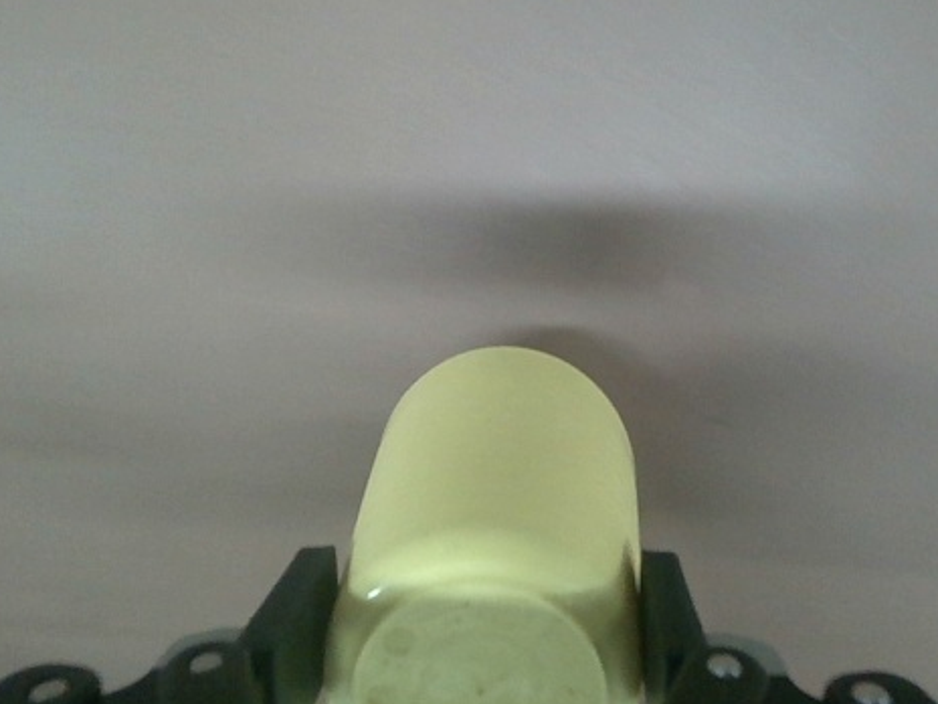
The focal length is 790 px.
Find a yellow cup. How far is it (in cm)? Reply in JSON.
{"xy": [484, 630], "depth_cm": 12.6}
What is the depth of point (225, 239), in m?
0.280
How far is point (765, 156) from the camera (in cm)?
26.1
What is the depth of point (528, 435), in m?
0.157
